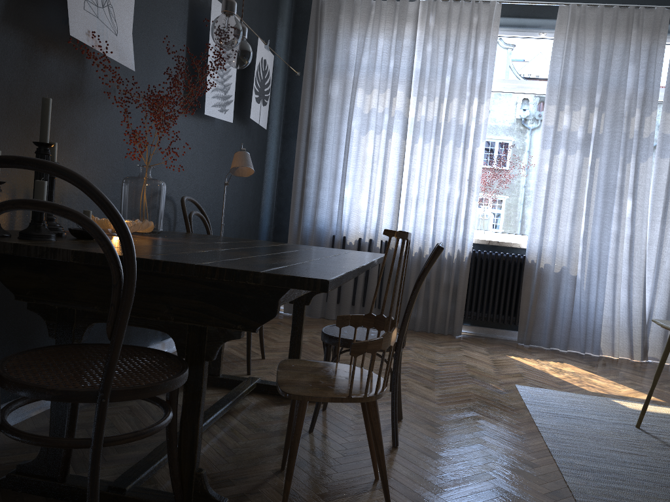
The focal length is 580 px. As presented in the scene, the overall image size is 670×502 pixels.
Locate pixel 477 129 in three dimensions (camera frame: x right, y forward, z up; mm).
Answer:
(1171, 4773, 1075)

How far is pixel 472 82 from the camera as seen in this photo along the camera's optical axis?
4.76m

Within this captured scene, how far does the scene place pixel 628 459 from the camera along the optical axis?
2393mm

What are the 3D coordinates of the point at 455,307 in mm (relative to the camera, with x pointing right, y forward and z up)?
(1015, 4876, -398)

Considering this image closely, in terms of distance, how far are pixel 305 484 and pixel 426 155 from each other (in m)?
3.49

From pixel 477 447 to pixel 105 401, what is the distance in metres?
1.64

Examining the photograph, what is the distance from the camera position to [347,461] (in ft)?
6.89

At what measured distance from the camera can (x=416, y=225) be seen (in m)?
4.90

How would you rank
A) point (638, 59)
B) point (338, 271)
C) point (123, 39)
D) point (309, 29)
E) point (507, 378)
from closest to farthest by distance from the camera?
point (338, 271) → point (123, 39) → point (507, 378) → point (638, 59) → point (309, 29)

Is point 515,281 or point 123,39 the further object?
point 515,281

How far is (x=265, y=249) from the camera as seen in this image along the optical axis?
7.36ft

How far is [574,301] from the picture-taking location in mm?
4737

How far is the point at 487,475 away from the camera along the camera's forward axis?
82.6 inches

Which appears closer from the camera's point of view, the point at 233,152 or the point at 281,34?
the point at 233,152

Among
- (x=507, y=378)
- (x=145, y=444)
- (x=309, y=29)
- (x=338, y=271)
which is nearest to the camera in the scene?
(x=338, y=271)

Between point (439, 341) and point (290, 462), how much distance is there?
3083 millimetres

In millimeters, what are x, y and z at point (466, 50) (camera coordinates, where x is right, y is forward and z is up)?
(1082, 4784, 1736)

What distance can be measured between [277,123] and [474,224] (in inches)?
75.8

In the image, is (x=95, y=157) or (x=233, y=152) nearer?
(x=95, y=157)

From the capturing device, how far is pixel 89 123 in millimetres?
2434

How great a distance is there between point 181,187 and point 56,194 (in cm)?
112

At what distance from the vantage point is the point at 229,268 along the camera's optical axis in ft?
4.43

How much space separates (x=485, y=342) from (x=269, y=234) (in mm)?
2106
